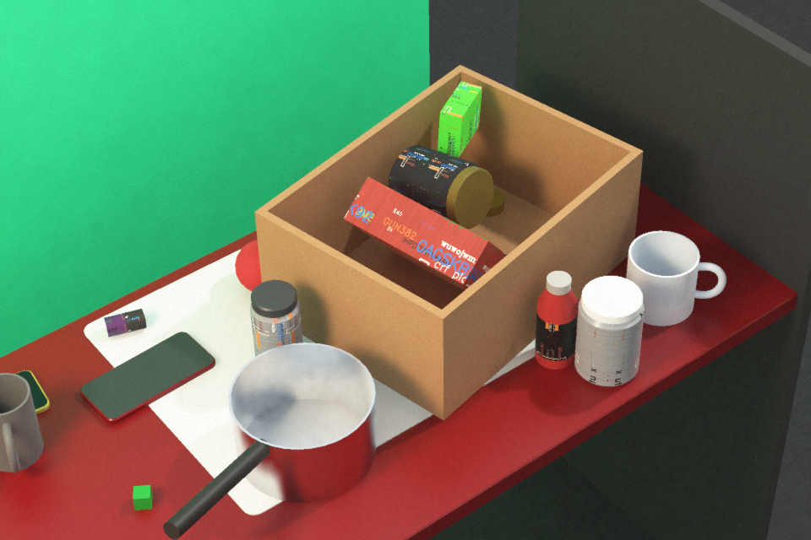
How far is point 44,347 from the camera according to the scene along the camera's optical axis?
2.174 meters

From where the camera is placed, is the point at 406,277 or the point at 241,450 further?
the point at 406,277

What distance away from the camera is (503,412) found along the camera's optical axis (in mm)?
2076

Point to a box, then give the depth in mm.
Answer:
(459,119), 2210 mm

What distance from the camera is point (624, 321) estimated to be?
2029 mm

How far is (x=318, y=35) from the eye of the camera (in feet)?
8.415

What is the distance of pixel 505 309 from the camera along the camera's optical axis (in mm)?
2064

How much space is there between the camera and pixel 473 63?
12.435ft

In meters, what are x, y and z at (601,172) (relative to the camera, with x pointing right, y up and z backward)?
(0.255, 0.127, -2.231)

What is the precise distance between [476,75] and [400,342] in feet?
1.475

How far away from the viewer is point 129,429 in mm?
2065

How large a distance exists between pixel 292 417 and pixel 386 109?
2.680 ft

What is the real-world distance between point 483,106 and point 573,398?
0.453 metres

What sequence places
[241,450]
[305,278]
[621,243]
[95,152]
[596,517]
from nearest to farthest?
1. [241,450]
2. [305,278]
3. [621,243]
4. [95,152]
5. [596,517]

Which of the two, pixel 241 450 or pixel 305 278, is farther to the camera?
pixel 305 278

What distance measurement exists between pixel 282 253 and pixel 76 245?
0.498 m

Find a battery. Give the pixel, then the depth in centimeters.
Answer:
[125,322], 217.0 centimeters

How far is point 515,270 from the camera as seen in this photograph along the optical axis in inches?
80.32

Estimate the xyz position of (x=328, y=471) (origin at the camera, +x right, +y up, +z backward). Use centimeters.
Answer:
(-8.8, -22.9, -194.3)
